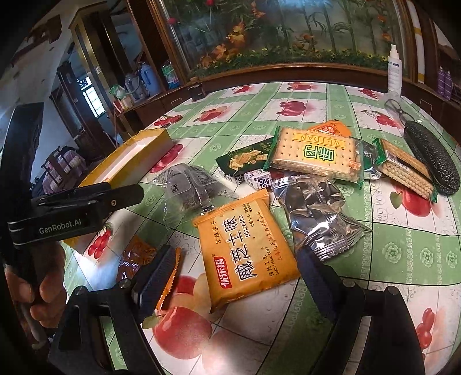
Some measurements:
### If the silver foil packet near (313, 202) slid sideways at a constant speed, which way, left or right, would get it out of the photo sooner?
right

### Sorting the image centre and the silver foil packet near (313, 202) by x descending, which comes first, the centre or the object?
the object

